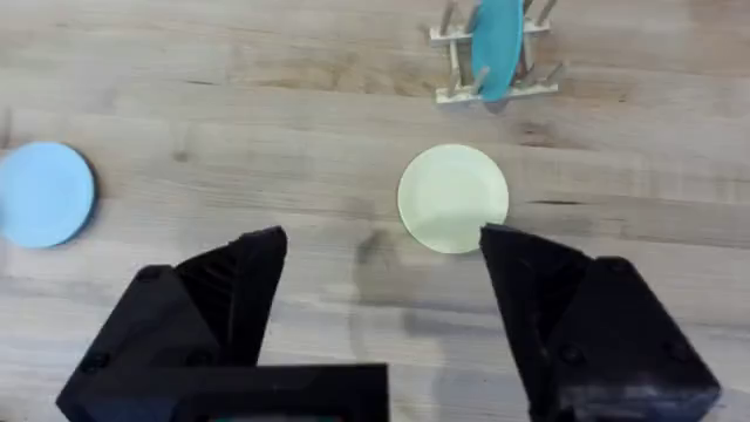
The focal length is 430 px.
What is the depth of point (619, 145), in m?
0.454
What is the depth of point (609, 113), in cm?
45.7
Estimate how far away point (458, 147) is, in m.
0.450
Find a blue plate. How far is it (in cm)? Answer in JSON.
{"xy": [45, 194], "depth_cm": 46.3}
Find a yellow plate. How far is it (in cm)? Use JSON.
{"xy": [452, 197], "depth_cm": 44.7}
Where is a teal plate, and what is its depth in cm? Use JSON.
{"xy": [497, 45], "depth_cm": 39.3}
